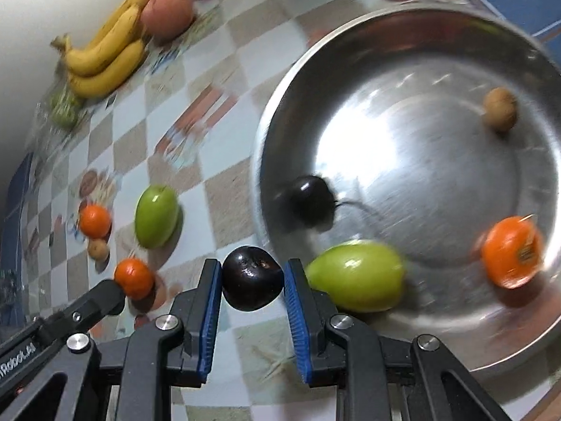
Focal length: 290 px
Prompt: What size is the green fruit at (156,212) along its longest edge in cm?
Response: ~5.2 cm

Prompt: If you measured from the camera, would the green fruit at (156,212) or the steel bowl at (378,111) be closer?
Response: The steel bowl

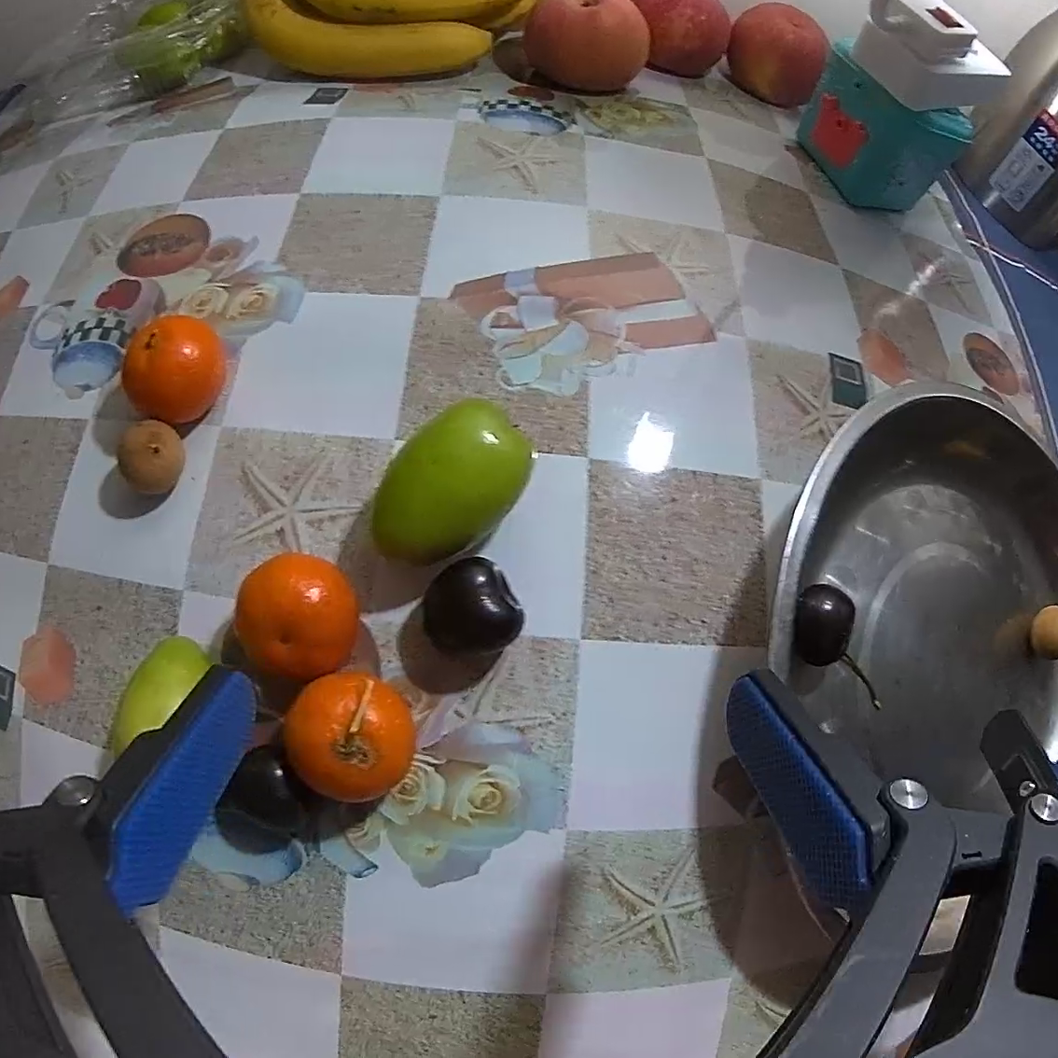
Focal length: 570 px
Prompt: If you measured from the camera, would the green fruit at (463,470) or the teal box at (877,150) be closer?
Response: The green fruit

